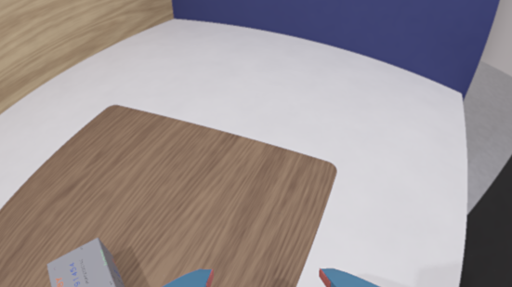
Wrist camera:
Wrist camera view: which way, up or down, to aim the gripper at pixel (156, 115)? Up.
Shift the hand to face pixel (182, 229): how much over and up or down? Left 79 millimeters / up 5 millimeters.
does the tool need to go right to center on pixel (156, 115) No.
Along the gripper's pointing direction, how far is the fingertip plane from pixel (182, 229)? 110 millimeters.
